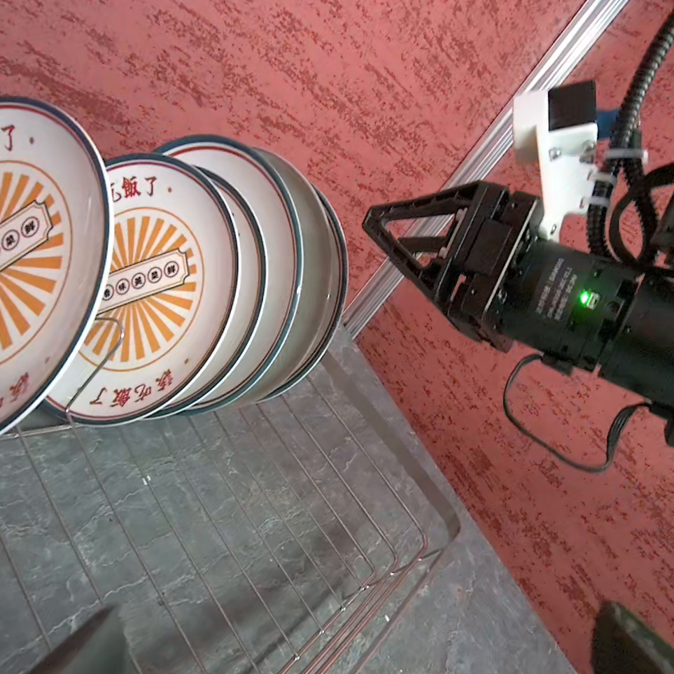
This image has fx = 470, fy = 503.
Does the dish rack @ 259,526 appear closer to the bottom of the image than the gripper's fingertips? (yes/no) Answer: No.
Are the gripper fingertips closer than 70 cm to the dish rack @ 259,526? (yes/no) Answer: Yes.
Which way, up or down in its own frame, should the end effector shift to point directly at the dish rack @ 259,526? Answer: Down.
